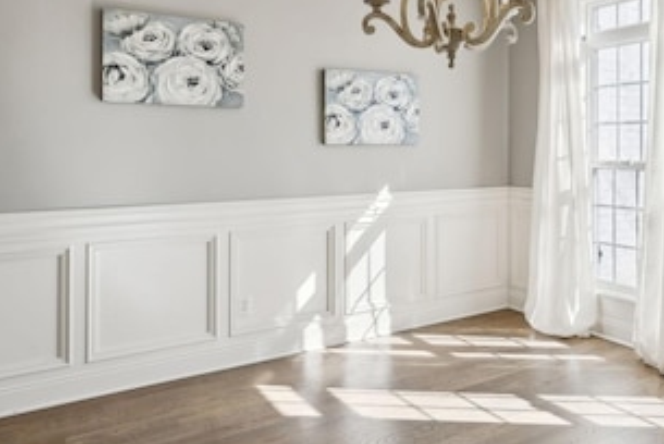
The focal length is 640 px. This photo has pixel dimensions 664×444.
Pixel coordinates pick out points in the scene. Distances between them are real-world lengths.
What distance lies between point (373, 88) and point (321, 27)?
55 centimetres

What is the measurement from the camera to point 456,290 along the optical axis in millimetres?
5027

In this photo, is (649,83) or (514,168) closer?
(649,83)

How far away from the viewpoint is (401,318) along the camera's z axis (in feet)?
15.7

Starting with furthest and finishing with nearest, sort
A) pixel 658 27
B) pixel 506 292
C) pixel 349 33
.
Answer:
1. pixel 506 292
2. pixel 349 33
3. pixel 658 27

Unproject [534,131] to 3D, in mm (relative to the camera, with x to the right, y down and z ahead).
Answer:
(1629, -724, 4870)

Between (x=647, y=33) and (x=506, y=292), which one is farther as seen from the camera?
(x=506, y=292)

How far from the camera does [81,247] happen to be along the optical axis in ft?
12.2

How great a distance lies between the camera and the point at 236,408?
3.59 metres

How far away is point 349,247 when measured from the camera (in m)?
4.52

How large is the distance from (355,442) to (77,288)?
173 centimetres

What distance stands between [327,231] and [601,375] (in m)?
1.97

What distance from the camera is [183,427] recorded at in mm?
3406

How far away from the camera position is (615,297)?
435cm

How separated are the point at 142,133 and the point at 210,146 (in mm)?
390

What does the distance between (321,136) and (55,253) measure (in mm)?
1685

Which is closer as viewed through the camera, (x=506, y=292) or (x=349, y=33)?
(x=349, y=33)

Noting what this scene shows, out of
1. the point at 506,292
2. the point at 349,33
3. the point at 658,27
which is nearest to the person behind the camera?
the point at 658,27

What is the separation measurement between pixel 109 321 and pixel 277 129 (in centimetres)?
146

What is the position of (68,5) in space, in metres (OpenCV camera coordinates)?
(-1.38, -1.18, 3.57)

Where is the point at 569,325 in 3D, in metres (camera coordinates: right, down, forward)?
(1.71, 0.73, 4.47)

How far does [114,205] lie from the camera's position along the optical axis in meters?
3.80

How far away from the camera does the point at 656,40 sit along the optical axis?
142 inches
